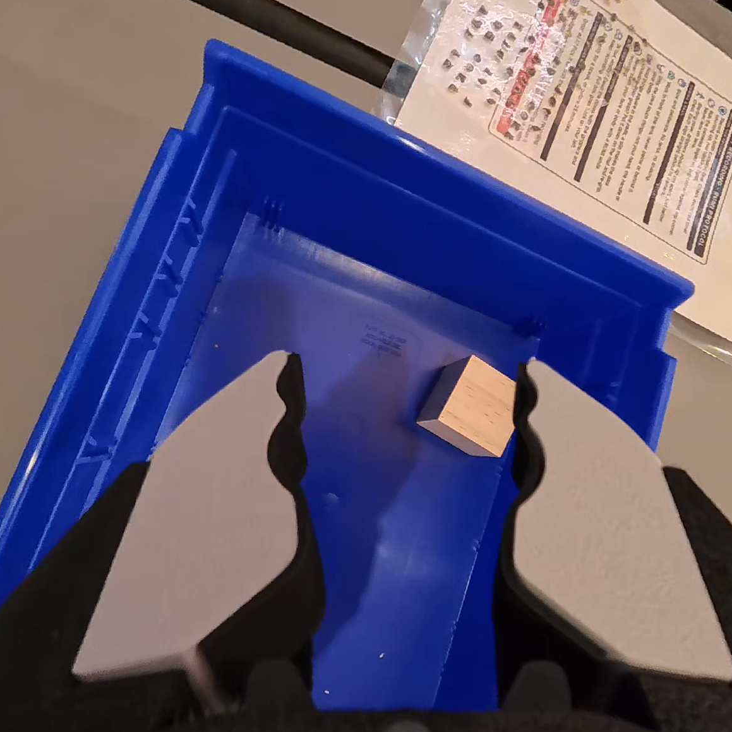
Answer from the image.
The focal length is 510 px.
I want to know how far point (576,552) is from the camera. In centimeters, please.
Approx. 6.9 cm
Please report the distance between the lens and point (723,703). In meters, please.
Approx. 0.051 m
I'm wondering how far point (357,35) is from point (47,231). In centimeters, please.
Approx. 19.9 cm
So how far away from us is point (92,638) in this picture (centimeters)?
Approx. 6.3 cm
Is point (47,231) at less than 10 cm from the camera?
No
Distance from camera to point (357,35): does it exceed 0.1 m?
Yes
